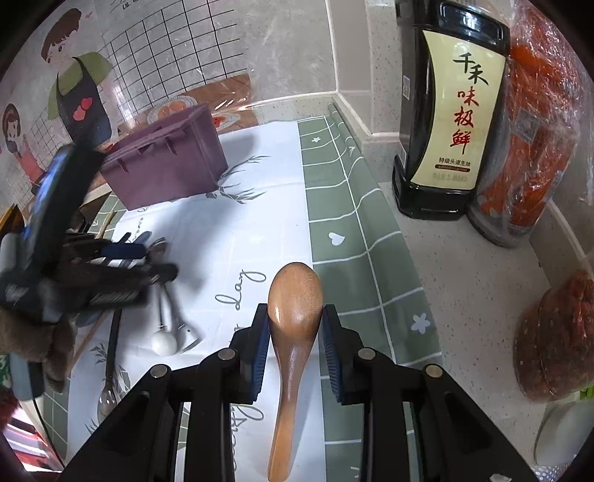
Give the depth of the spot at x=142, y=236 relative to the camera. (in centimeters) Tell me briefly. Somewhere near 25.3 centimetres.
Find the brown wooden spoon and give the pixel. x=295, y=297
